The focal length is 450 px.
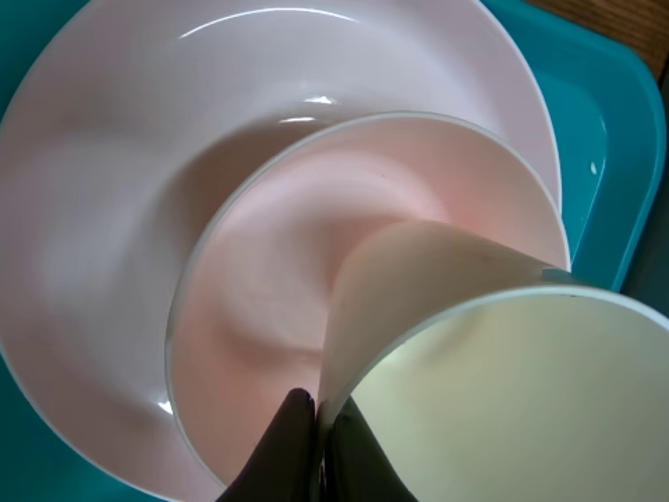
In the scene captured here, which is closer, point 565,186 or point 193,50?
point 193,50

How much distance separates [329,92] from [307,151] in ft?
0.074

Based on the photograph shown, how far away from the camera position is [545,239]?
0.142m

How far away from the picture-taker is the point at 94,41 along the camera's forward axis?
0.110 m

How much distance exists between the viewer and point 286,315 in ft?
0.518

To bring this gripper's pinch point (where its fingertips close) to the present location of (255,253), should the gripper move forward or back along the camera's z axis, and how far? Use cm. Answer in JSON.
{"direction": "forward", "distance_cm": 5.2}

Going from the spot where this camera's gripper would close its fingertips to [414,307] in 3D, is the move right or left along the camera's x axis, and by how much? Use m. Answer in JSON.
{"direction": "right", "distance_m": 0.019}

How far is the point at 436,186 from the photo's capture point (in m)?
0.151

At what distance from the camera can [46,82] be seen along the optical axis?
108 mm

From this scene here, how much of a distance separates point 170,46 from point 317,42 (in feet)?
0.141

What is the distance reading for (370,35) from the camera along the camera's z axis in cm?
14.1

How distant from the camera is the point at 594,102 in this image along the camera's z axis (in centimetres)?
18.6

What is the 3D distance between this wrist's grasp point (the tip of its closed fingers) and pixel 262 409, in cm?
6.1

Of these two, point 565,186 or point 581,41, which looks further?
point 565,186

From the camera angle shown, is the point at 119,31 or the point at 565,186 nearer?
the point at 119,31

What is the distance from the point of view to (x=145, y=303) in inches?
5.68

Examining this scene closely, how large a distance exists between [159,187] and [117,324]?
0.046 metres

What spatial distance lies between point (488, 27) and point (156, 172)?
0.365 ft

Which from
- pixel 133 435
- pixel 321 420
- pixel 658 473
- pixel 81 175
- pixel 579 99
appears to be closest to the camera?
pixel 321 420

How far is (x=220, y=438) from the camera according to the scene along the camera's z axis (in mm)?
133

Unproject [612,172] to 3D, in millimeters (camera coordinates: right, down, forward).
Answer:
(119, -34, 196)

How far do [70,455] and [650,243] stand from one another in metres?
0.244

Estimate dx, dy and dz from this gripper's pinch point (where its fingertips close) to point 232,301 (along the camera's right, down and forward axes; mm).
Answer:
(-30, -17, 53)

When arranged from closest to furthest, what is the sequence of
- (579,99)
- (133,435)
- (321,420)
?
(321,420)
(133,435)
(579,99)

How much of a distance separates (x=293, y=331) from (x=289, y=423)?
0.278 ft

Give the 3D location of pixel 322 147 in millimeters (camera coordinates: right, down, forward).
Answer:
(-4, -32, 140)

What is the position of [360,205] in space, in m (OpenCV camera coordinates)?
(0.008, -0.015, 0.153)
